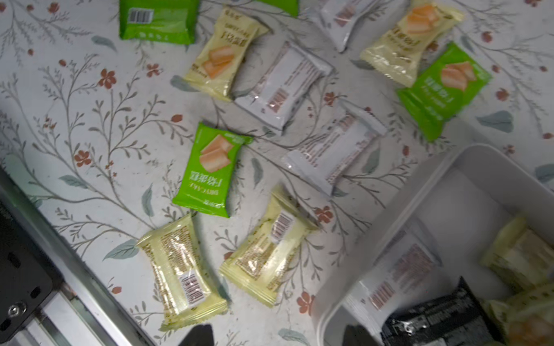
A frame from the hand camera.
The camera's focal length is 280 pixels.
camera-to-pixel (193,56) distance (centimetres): 29
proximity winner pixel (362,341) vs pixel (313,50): pixel (362,341)
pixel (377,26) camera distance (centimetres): 28
